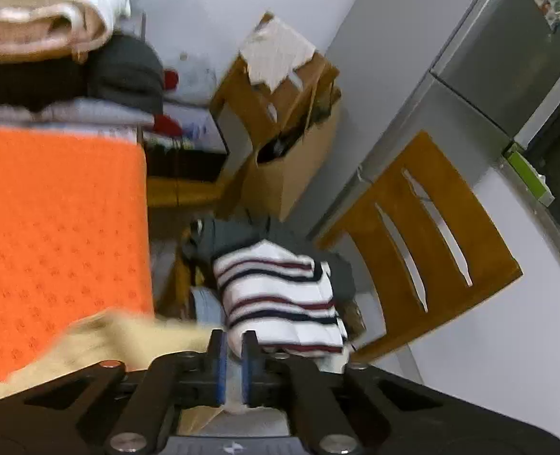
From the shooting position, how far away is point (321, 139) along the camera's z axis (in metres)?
0.982

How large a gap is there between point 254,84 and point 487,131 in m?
0.798

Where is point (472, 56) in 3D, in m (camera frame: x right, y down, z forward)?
(0.539, -0.470, 0.799)

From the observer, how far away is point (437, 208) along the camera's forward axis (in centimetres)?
75.6

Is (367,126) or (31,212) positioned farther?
(367,126)

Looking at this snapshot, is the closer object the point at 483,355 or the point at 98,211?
the point at 98,211

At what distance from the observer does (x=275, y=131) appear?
0.910 meters

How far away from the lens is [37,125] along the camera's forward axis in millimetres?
399

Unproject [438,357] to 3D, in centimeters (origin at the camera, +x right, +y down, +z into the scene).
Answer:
(71.5, 55.2, 138.7)

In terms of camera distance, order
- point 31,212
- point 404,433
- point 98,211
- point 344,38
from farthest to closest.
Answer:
point 344,38 → point 98,211 → point 31,212 → point 404,433

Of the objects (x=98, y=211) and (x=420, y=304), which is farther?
(x=420, y=304)

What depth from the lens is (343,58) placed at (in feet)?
3.807

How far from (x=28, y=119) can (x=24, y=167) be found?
93mm

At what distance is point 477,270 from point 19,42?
83.6cm

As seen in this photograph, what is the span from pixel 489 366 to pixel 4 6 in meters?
1.677

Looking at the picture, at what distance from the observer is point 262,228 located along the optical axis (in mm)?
784

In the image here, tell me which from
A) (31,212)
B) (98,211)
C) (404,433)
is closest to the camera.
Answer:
(404,433)

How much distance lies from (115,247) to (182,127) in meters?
0.808

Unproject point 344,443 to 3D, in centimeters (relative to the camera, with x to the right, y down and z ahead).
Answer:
(1.3, 3.8, 5.4)

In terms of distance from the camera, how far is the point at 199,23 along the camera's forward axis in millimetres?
1015

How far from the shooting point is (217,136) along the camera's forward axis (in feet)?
3.419

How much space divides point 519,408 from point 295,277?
3.709 ft

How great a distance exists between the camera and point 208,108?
1.138 m
